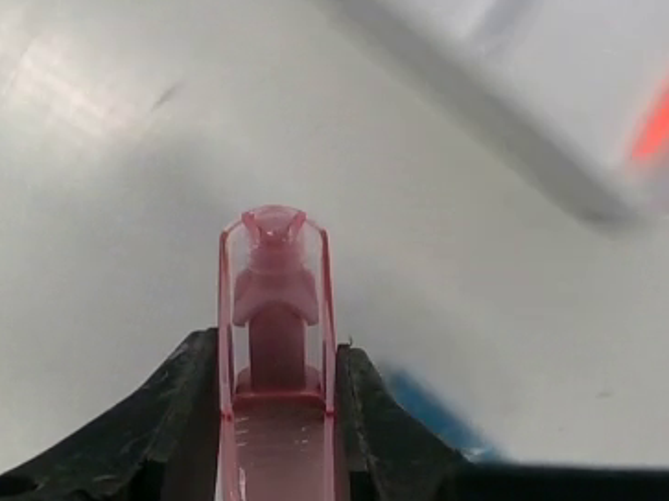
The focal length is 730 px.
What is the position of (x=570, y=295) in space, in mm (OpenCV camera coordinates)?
(94, 18, 293)

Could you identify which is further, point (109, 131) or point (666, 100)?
point (666, 100)

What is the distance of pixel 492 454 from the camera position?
11.39 inches

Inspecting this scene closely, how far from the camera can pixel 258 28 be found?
25.2 cm

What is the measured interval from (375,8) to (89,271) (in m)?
0.14

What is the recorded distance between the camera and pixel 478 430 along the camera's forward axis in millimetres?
287

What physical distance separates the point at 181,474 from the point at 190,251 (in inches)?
6.38

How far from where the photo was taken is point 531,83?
27.7 cm

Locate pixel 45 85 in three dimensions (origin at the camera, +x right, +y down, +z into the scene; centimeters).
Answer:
(-9.5, -5.4, 23.6)

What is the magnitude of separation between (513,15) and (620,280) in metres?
0.11

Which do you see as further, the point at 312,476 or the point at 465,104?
the point at 465,104

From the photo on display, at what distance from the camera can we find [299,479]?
0.16 metres

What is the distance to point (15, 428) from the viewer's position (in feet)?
0.79

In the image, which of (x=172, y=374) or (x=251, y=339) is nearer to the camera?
(x=172, y=374)

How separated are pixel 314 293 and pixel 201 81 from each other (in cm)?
13.1

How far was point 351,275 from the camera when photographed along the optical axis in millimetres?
268

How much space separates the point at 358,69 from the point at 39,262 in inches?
5.11

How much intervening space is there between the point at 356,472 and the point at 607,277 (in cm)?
24.1

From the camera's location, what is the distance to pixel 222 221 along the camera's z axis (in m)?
0.25

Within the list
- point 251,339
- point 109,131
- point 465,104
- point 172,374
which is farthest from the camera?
point 465,104

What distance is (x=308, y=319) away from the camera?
14.3cm

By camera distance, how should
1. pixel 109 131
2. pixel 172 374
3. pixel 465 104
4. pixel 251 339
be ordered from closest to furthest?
pixel 172 374
pixel 251 339
pixel 109 131
pixel 465 104

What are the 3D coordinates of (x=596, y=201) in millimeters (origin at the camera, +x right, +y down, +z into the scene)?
(103, -19, 291)
